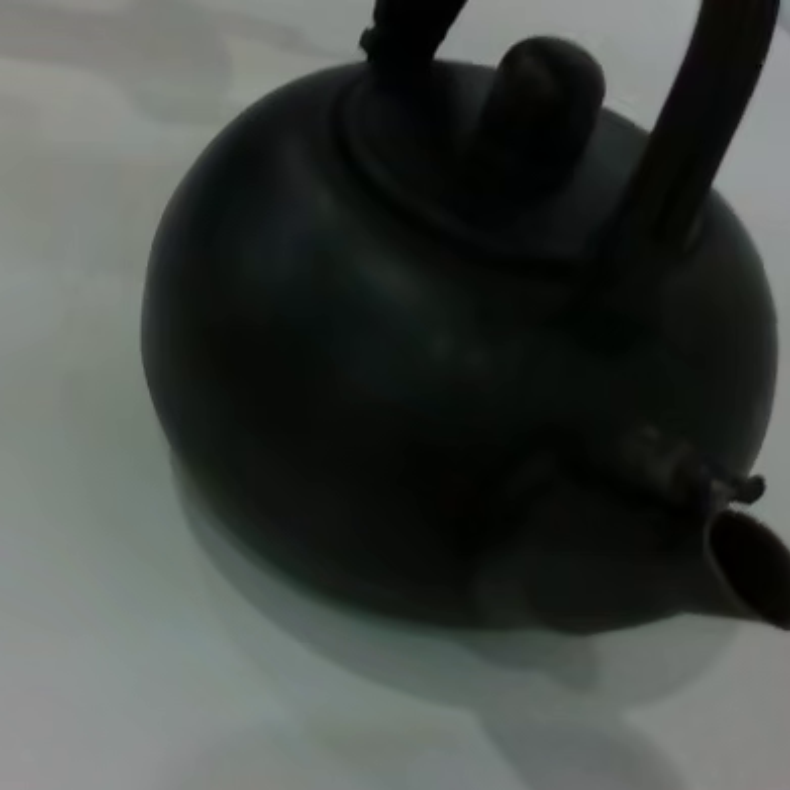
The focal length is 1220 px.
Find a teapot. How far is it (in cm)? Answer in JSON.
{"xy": [461, 322], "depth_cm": 19.5}
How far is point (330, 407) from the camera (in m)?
0.202
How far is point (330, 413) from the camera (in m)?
0.203
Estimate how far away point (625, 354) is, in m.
0.197
